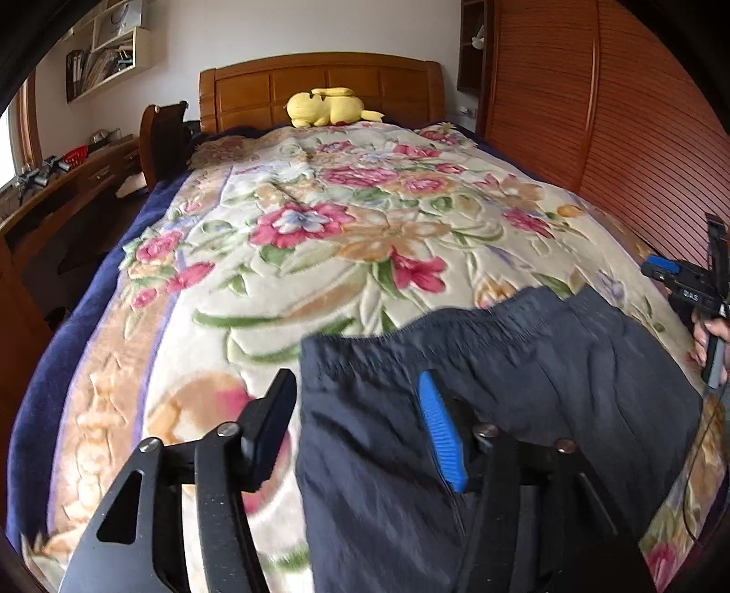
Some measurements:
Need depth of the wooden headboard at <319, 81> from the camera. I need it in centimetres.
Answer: 115.9 centimetres
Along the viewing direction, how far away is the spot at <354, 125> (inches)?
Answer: 44.5 inches
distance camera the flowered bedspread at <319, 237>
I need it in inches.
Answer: 18.2 inches
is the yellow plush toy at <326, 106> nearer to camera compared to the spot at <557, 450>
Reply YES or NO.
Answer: NO
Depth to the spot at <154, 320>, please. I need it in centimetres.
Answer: 32.1 centimetres
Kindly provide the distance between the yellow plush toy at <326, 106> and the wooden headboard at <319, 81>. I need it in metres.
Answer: 0.304 metres
